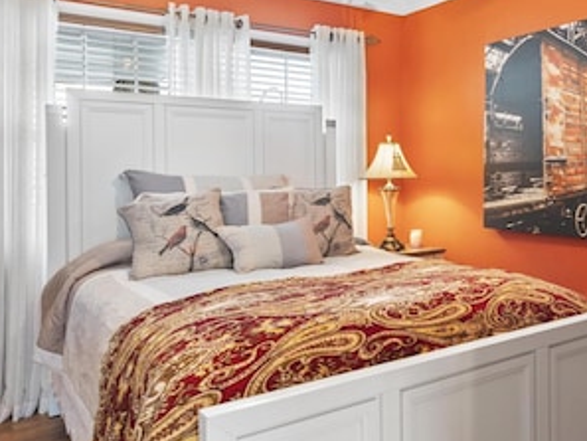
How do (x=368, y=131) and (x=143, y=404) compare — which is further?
(x=368, y=131)

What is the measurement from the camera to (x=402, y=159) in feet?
13.7

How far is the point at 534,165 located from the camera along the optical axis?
11.2 feet

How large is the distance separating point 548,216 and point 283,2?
7.55 feet

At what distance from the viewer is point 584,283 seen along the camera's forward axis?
317 cm

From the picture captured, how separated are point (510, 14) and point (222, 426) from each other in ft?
10.4

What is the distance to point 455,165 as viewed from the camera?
4124 mm

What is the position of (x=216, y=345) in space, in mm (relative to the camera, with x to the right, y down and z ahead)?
(-184, 319, 1640)

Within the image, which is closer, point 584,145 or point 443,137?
point 584,145

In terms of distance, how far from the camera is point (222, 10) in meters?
3.93

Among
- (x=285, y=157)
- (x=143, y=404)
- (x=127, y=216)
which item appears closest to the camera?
(x=143, y=404)

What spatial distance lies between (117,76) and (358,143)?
163 cm

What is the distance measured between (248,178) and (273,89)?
0.83 metres

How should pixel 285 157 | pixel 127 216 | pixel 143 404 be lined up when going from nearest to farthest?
pixel 143 404 → pixel 127 216 → pixel 285 157

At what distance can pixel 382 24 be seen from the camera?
453 centimetres

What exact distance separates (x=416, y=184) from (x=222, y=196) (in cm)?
189

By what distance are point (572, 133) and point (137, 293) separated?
238cm

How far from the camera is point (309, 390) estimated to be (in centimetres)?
152

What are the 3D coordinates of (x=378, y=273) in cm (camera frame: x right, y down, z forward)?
(37, 23, 255)

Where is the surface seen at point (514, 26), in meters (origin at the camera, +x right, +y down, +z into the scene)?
(1.40, -1.23, 3.53)

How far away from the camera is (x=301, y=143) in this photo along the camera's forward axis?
3990 millimetres

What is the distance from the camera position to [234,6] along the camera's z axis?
3984mm

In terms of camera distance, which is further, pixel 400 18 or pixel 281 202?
pixel 400 18
